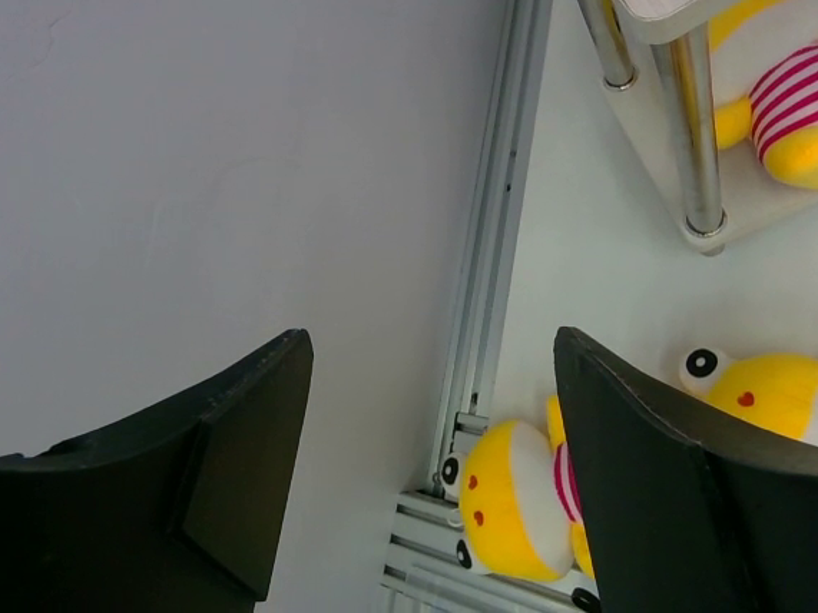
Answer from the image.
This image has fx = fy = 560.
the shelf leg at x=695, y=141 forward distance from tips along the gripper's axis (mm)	175
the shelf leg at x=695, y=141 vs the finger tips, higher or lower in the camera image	higher
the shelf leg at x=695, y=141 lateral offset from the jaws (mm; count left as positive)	-147
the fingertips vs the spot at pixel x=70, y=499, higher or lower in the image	higher
